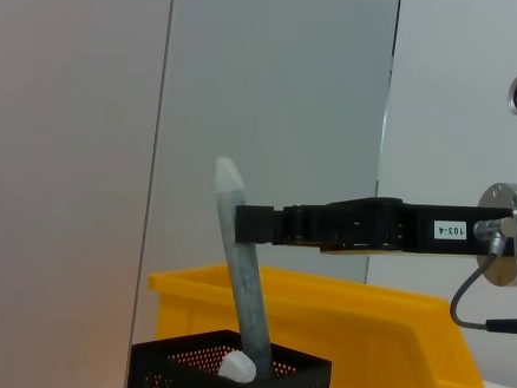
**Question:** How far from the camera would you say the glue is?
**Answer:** roughly 12.2 in

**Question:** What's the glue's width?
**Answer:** roughly 0.6 in

